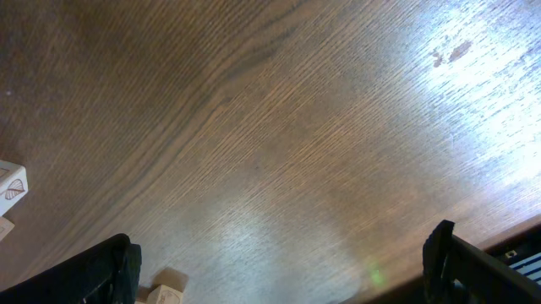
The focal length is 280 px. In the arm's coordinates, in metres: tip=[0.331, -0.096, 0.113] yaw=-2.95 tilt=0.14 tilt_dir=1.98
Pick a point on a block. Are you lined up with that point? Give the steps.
Block: at (13, 184)
Spot straight below the gripper: (263, 108)
Gap right in the picture ~ -0.197 m
Gap up in the picture ~ -0.056 m
Picture right, in the arm's axes = (cos(yaw), sin(yaw)) = (cos(-2.95), sin(-2.95)) = (-0.982, -0.190)
Picture up, in the arm's axes = (-sin(yaw), cos(yaw)) = (0.190, -0.982)
Move = gap right * picture right + gap up * picture up = -0.197 * (-0.982, -0.190) + (-0.056) * (0.190, -0.982) = (0.183, 0.092) m
Target = tip + move = (0.331, -0.096) + (0.183, 0.092) = (0.514, -0.004) m
Length of the move = sqrt(0.183**2 + 0.092**2) = 0.205 m
Lined up (within 0.02 m)? 0.205 >= 0.02, so no
